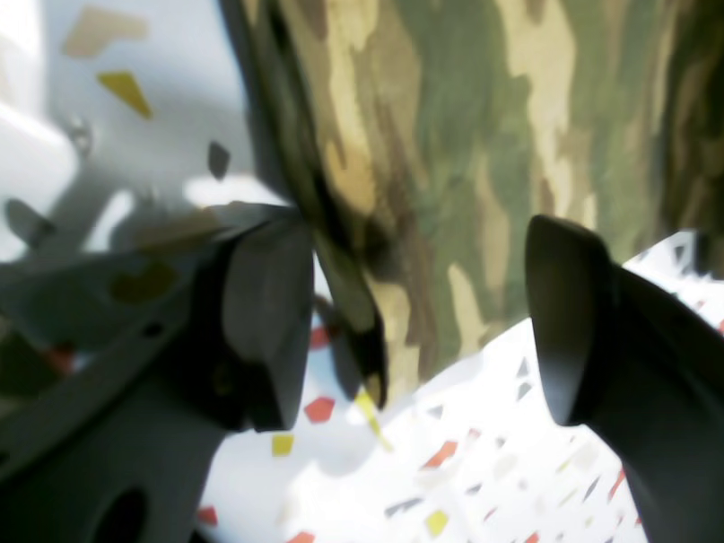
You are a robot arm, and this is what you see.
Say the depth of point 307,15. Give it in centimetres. roughly 10.1 cm
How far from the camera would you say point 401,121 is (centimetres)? roughly 10.4 cm
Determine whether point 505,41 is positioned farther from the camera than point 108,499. yes
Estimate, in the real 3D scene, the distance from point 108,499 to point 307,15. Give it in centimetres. roughly 9.0 cm
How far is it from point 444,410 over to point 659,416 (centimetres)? roughly 10.2 cm
